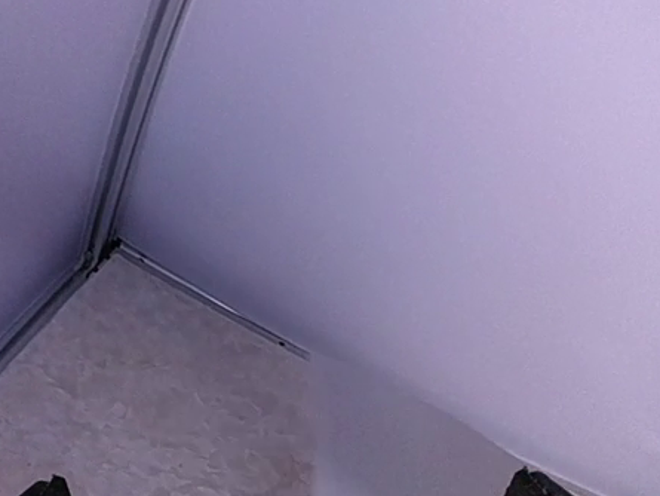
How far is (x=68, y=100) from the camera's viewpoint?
16.16 inches

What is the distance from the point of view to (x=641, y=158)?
46.7cm

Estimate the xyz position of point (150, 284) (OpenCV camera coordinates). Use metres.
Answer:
(-0.217, 0.044, 0.610)

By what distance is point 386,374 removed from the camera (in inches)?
26.37

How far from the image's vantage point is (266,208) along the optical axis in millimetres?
580

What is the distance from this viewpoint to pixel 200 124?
0.543 metres

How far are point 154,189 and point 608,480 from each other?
795mm

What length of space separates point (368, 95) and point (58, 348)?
40.5cm

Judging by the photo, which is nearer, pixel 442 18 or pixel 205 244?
pixel 442 18

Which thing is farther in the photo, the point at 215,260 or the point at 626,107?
the point at 215,260

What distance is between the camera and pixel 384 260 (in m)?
0.585

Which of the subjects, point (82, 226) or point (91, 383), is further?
point (82, 226)

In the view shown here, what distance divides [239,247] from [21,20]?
1.229ft

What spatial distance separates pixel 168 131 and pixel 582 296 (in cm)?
50.5

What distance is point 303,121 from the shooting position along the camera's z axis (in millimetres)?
521

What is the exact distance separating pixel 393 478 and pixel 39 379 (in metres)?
0.402

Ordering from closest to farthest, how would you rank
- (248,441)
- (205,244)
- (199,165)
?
(248,441)
(199,165)
(205,244)

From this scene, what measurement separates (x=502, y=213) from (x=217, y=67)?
1.081 feet

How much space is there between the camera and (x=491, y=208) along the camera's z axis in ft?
1.735

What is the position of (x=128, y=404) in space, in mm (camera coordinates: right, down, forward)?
(-199, 156, 479)

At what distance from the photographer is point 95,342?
0.513 metres

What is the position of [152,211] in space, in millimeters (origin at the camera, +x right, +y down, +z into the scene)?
(-216, -45, 613)

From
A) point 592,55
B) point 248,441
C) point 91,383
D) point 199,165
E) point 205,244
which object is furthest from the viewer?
point 205,244
